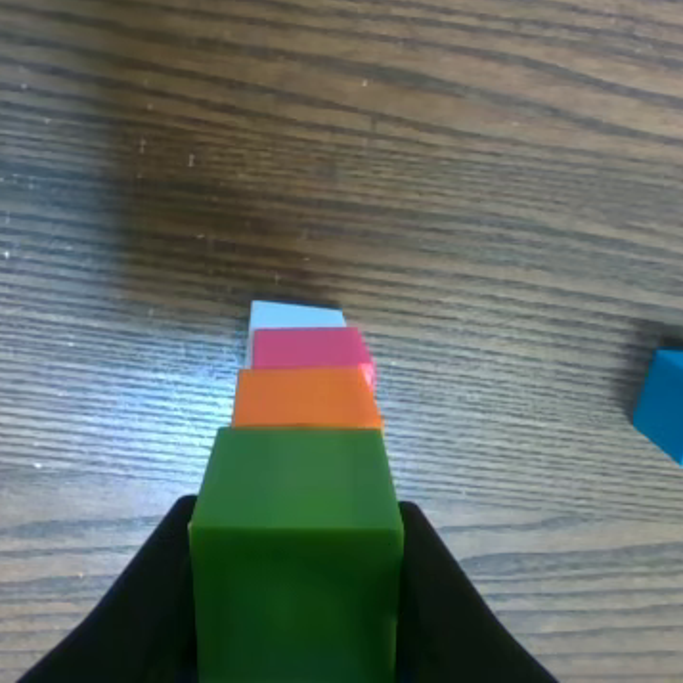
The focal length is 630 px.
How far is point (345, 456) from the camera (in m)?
0.090
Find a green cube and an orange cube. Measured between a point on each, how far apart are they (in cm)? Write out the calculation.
Green cube: pixel (293, 523), depth: about 7.6 cm
Orange cube: pixel (310, 396), depth: about 11.3 cm
Difference in the image plane: about 1.3 cm
Depth difference = 11.3 - 7.6 = 3.7 cm
Total distance = sqrt(difference in the image plane^2 + depth difference^2) = sqrt(1.3^2 + 3.7^2) = 3.9 cm
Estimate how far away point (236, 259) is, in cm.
17.6
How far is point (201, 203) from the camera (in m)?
0.171
